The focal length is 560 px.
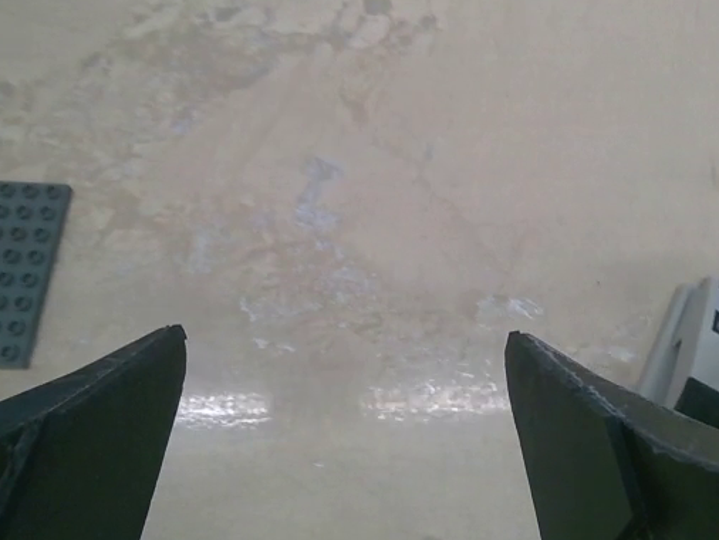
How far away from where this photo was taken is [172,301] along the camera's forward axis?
37.1cm

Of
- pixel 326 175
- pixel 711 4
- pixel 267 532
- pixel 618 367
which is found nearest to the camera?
pixel 267 532

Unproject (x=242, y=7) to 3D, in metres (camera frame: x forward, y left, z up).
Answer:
(0.459, 0.098, 0.220)

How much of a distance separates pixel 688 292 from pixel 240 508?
0.328 metres

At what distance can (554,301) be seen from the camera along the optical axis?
376 mm

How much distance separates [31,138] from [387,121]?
26.5 cm

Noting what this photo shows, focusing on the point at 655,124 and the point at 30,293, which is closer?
the point at 30,293

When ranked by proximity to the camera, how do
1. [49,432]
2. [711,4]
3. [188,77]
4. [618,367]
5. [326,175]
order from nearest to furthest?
[49,432]
[618,367]
[326,175]
[188,77]
[711,4]

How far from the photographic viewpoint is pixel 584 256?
0.388 m

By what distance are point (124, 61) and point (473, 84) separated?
0.914 ft

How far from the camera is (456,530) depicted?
32.7 cm

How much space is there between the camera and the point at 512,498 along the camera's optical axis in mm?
334

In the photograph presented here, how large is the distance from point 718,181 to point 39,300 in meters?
0.492

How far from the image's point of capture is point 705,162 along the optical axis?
415 millimetres

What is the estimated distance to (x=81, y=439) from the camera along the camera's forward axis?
9.6 centimetres

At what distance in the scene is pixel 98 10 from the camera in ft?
1.492

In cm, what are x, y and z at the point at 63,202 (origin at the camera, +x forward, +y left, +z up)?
(38.7, 20.6, 4.7)

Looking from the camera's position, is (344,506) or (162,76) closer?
(344,506)

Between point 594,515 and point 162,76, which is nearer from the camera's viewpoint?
point 594,515

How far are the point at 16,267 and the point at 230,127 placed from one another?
175 millimetres

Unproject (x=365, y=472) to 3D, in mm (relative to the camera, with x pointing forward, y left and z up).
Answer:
(337, -4, -122)

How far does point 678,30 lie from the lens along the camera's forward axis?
460 millimetres

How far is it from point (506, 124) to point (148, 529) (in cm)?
36.7
